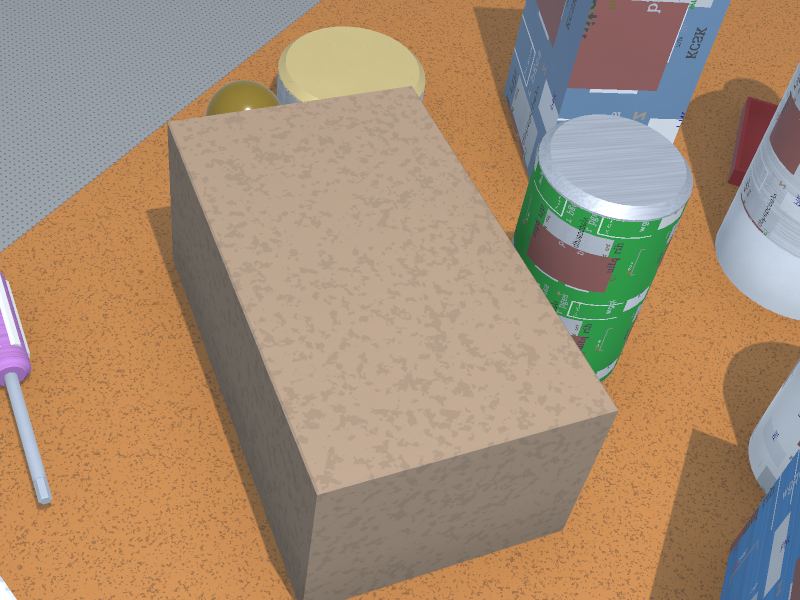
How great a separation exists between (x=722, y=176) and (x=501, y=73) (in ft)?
0.502

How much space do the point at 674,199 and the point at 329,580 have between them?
20.4cm

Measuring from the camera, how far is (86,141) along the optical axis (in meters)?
1.766

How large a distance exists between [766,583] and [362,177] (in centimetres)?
23.0

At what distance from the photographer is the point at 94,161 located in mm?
1736

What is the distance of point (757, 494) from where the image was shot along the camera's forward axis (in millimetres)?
491

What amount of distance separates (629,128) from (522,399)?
0.139m

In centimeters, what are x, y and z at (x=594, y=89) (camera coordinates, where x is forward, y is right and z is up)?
(55.5, 10.1, 10.9)

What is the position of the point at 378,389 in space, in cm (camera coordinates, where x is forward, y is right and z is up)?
(39.1, -0.8, -3.3)

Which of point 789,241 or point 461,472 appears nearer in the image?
point 461,472

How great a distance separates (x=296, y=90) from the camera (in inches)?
23.39

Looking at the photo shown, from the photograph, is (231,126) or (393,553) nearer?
(393,553)

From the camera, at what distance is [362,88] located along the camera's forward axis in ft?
1.968

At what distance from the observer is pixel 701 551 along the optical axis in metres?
0.467

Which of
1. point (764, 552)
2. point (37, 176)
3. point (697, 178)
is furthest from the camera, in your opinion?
point (37, 176)

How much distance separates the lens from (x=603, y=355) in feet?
1.629

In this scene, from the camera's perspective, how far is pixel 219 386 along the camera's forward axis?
492 millimetres

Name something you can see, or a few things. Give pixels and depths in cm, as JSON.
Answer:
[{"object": "can", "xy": [601, 225], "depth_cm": 43.1}]
